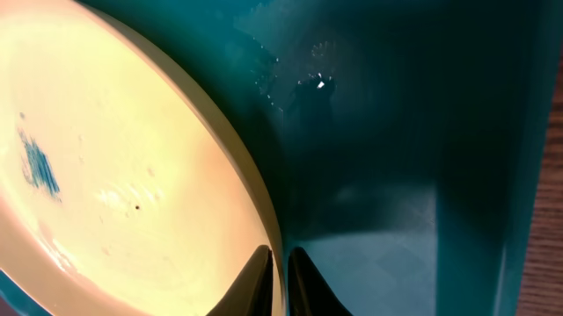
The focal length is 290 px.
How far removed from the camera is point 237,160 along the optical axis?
0.313 ft

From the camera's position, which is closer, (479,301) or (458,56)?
(458,56)

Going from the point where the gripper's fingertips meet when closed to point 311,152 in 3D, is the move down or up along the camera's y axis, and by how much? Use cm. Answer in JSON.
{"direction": "up", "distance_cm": 3.6}

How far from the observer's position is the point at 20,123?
129 mm

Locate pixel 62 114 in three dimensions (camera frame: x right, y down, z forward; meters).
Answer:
(-0.089, -0.017, 0.116)

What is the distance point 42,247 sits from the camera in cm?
16.9

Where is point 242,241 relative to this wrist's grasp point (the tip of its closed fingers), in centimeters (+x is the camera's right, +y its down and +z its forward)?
(-1.4, -0.2, 1.5)

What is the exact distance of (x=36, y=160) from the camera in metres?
0.136

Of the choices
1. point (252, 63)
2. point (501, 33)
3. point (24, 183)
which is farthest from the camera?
point (24, 183)

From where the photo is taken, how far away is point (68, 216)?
0.147 meters

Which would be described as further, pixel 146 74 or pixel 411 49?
pixel 146 74

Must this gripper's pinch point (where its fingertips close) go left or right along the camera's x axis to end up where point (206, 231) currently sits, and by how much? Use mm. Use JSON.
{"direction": "left", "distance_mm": 29}

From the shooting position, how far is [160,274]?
0.139m

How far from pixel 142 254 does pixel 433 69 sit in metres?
0.142

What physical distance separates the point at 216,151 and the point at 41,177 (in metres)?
0.108

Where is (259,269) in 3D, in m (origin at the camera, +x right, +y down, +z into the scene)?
(-0.005, 0.029, 0.075)

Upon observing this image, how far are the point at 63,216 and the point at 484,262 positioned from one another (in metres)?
0.187

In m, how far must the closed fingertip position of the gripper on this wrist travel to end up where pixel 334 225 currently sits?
0.024

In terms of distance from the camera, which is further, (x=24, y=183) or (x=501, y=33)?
(x=24, y=183)

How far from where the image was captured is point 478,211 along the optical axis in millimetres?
83

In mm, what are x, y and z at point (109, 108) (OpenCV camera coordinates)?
(-63, -18, 105)

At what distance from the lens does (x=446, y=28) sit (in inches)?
2.66

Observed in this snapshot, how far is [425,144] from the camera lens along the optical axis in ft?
0.264

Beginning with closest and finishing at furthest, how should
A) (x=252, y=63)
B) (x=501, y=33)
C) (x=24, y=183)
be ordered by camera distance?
(x=501, y=33) → (x=252, y=63) → (x=24, y=183)

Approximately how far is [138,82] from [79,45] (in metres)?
0.026

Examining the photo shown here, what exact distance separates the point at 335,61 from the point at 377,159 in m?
0.032

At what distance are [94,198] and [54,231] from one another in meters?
0.052
